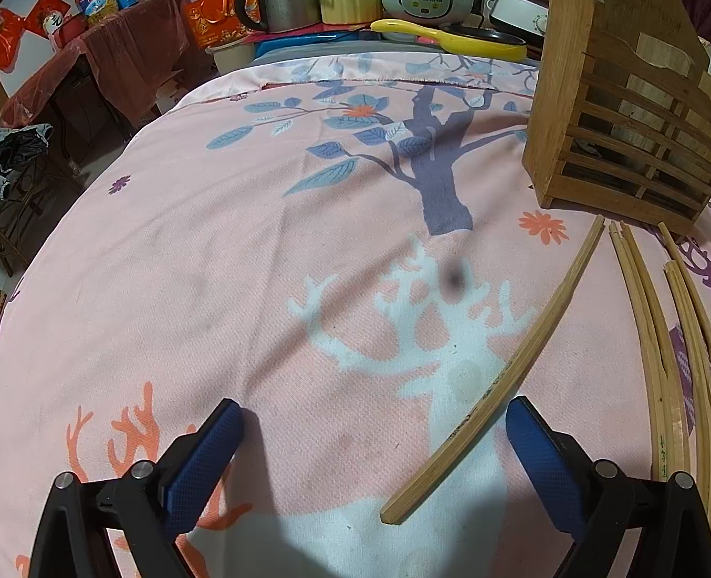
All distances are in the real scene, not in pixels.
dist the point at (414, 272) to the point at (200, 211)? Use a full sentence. The distance from the point at (414, 272) to the point at (200, 211) is 0.134 m.
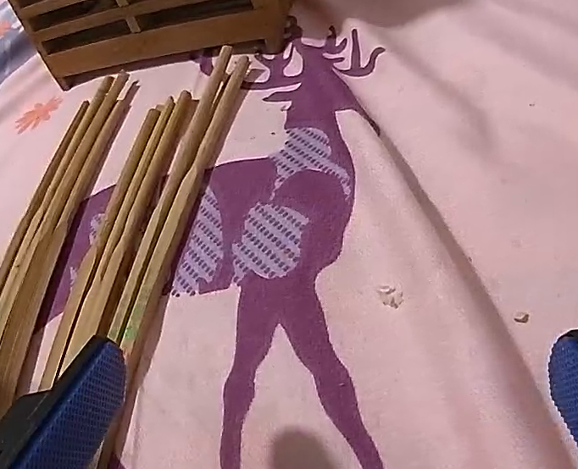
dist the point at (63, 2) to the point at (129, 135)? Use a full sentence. The distance from the point at (63, 2) to the point at (129, 135) is 0.084 m.
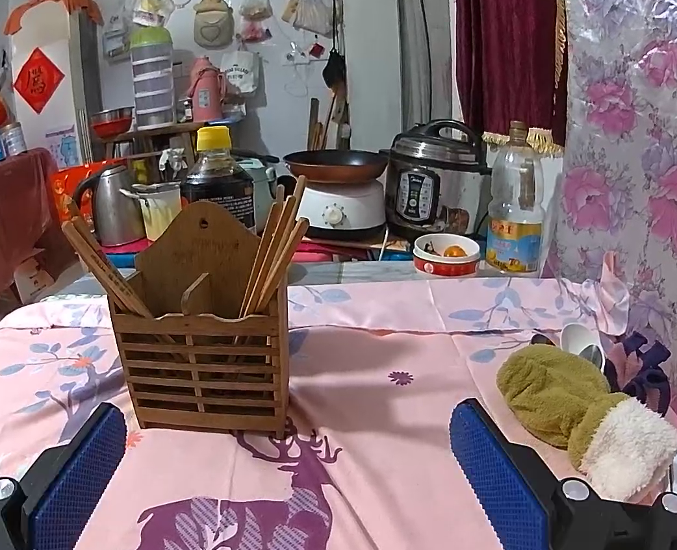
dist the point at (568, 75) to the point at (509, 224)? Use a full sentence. The distance from the point at (568, 75) to the point at (509, 224) is 0.294 m.
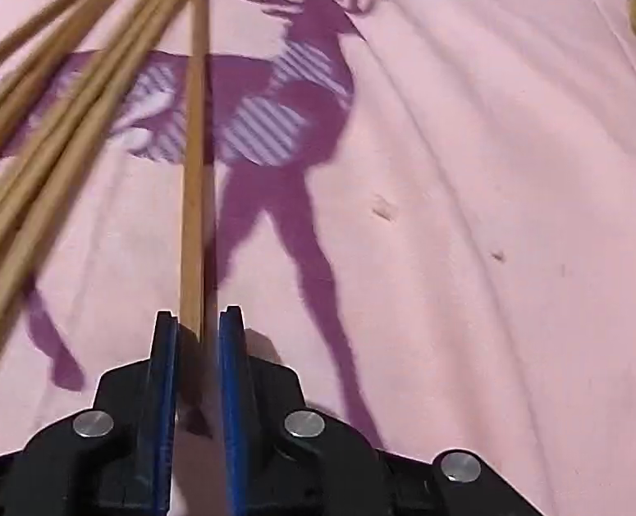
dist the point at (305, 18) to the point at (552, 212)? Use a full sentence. The distance from the point at (305, 18) to the point at (552, 212) is 0.127 m.
